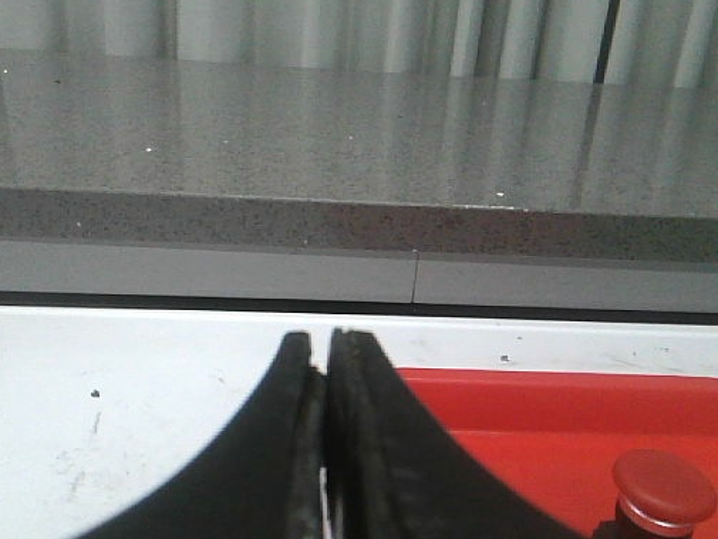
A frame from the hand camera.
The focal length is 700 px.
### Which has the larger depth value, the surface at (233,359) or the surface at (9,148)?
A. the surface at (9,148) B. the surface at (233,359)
A

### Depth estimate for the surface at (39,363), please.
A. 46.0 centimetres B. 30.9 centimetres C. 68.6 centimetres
A

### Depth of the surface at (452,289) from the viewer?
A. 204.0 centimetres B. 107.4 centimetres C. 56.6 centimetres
C

